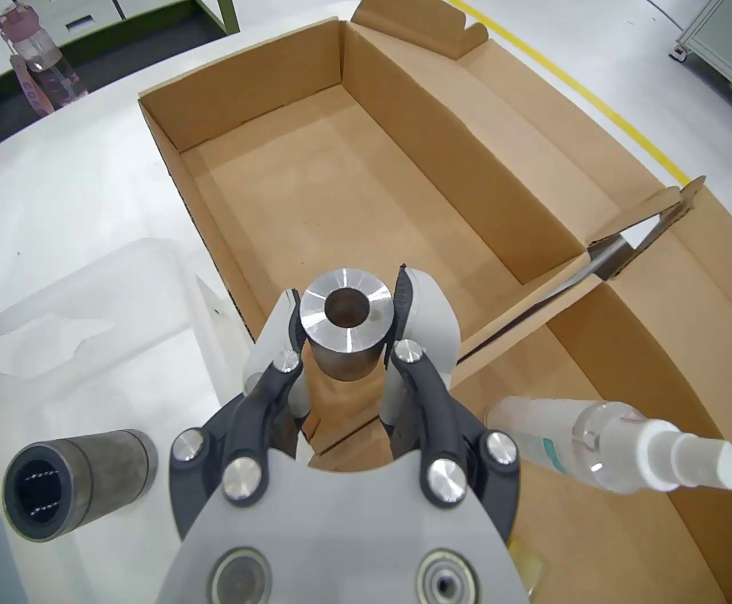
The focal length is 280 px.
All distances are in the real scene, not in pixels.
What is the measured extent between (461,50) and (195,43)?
0.692 metres

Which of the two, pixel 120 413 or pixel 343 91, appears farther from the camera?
pixel 343 91

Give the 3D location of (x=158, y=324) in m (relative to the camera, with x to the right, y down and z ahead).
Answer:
(-0.153, 0.026, 0.209)

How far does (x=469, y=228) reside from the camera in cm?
25.0

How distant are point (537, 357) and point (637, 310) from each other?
7.5cm

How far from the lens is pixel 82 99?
32.5 centimetres

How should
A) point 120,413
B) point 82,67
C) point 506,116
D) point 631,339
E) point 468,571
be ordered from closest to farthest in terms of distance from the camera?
point 468,571
point 631,339
point 120,413
point 506,116
point 82,67

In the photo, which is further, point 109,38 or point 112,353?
point 109,38

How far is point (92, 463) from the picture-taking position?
0.466 feet

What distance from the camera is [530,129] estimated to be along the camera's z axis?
30.4 centimetres

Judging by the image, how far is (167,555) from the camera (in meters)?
0.173

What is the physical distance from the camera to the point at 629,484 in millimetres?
95

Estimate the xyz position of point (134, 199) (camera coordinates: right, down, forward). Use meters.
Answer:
(-0.227, -0.093, 0.272)

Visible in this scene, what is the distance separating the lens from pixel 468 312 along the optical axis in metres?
0.225

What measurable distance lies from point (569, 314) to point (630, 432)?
0.119 metres

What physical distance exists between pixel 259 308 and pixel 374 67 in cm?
25.6

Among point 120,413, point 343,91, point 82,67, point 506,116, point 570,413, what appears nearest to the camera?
point 570,413

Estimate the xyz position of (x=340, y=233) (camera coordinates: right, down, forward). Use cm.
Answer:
(-1.5, -5.2, 25.1)

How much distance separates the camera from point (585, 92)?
1308 mm

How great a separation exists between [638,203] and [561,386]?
0.236 m

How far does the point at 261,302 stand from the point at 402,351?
0.555ft

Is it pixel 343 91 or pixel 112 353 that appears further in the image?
pixel 343 91

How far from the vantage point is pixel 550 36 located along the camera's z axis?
59.76 inches
